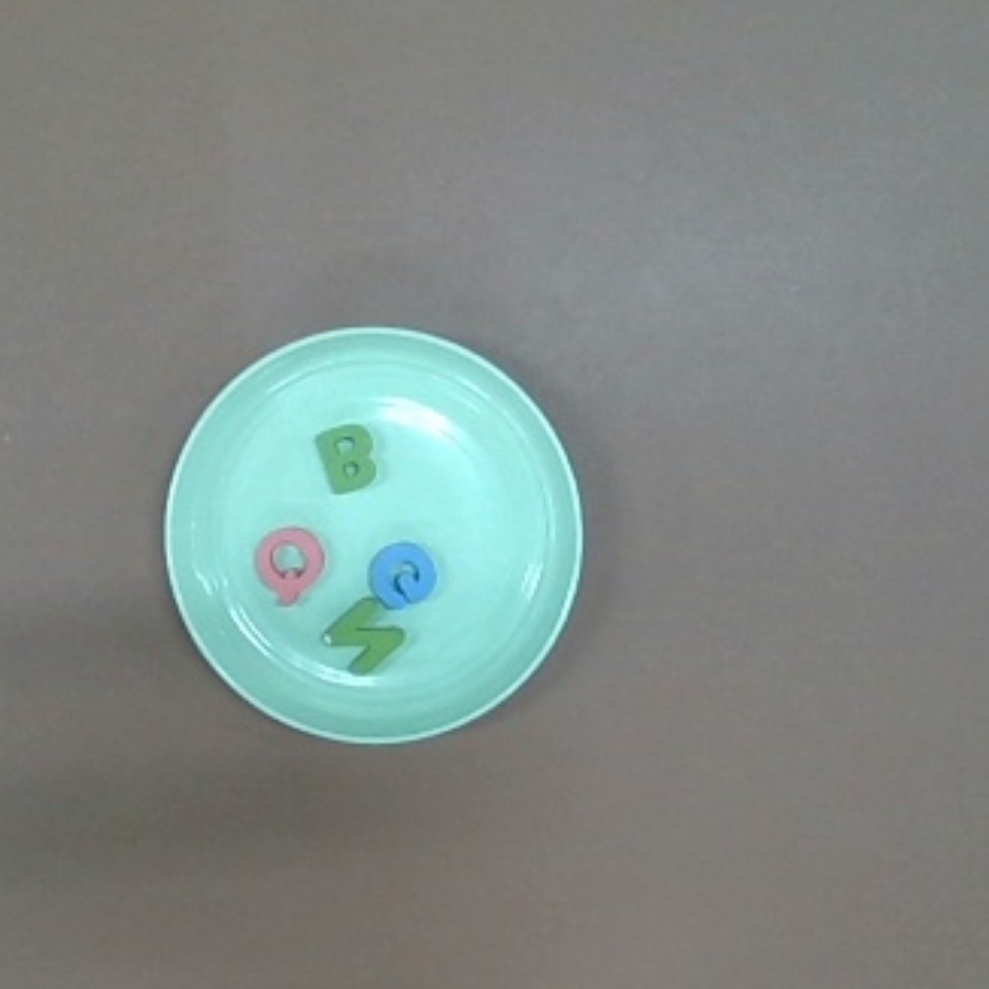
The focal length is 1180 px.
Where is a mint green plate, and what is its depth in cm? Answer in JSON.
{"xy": [377, 511], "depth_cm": 57.8}
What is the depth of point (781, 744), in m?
0.596
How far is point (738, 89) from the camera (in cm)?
54.7
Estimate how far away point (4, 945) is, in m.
0.621
